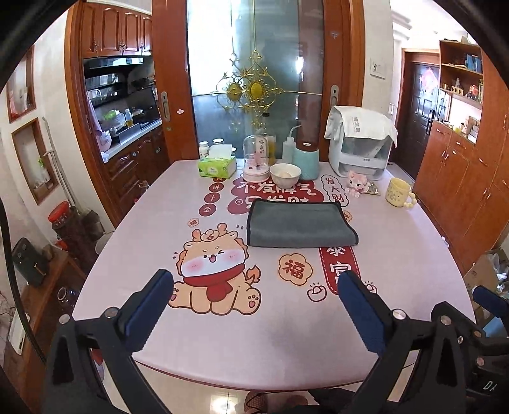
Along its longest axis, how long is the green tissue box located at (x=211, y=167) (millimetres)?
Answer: around 153 mm
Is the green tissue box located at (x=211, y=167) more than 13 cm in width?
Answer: nope
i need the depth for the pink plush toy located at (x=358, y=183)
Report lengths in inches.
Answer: around 24.9 in
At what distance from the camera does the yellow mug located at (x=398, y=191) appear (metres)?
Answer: around 0.569 m
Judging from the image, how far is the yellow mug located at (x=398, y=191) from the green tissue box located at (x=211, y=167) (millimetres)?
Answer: around 728 mm
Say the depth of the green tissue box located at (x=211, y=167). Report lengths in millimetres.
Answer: around 747 mm
